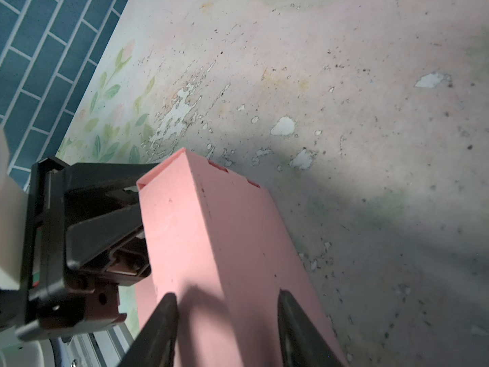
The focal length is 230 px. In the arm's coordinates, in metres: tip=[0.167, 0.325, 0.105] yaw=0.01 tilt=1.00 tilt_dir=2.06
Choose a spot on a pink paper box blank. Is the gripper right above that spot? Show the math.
Pink paper box blank: pixel (223, 252)
Where the gripper would land: (222, 304)
Gap right in the picture ≈ 0.002 m
Gap up in the picture ≈ 0.018 m
Picture right, in the arm's axes = (cos(yaw), sin(yaw)) = (cos(0.01), sin(0.01)) = (1.000, 0.010)
Picture up, in the arm's axes = (-sin(yaw), cos(yaw)) = (-0.010, 1.000)
Move = gap right · picture right + gap up · picture up = 0.002 · (1.000, 0.010) + 0.018 · (-0.010, 1.000) = (0.002, 0.018) m
Goal = tip + move = (0.167, 0.325) + (0.002, 0.018) = (0.169, 0.343) m
Length of the move = √(0.002² + 0.018²) = 0.018 m
Lined up (within 0.02 m)? 0.018 < 0.02, so yes
